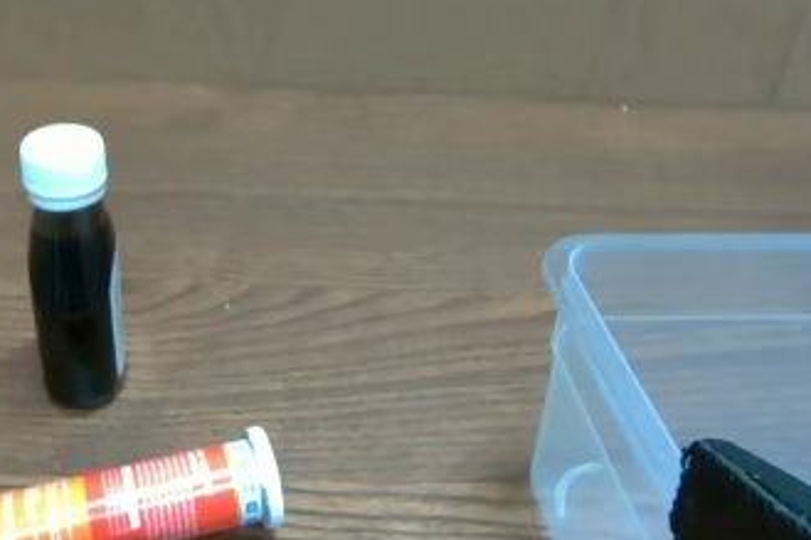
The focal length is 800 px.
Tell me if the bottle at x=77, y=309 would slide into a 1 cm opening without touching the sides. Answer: no
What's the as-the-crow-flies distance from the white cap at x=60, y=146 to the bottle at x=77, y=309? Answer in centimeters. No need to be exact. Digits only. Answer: 6
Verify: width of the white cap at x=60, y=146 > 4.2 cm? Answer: no
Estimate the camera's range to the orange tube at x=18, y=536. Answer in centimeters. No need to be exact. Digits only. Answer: 25
